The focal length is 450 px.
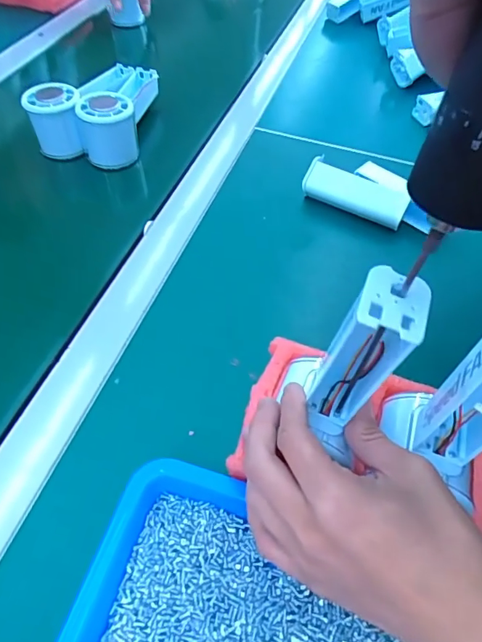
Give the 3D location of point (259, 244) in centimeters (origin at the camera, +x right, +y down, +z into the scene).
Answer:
(1.8, -7.7, 45.2)

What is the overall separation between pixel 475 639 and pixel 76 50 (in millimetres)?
1006

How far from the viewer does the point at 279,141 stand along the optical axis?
530 mm

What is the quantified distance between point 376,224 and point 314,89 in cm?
31.7

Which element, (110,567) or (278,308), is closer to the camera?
(110,567)

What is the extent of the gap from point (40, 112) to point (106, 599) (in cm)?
44.0

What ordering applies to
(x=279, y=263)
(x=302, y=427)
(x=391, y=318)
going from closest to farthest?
(x=391, y=318) < (x=302, y=427) < (x=279, y=263)

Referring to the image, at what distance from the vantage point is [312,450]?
20.6 cm

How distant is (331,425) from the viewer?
0.796 ft

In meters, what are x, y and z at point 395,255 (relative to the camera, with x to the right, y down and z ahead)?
(0.152, -0.065, 0.443)

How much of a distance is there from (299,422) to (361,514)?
0.165ft

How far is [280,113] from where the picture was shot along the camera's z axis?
61.7cm

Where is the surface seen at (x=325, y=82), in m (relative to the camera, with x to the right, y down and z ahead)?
(0.123, -0.347, 0.655)

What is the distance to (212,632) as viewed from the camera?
0.236 meters

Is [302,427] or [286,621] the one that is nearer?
[302,427]

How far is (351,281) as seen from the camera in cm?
45.5

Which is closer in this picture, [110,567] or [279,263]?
[110,567]

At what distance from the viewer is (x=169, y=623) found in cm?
23.7

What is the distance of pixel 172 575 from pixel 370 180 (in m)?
0.368

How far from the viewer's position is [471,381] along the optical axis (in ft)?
0.613

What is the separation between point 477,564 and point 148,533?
0.555 feet

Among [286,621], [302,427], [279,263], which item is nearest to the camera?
[302,427]

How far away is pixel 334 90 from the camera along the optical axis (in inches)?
25.59
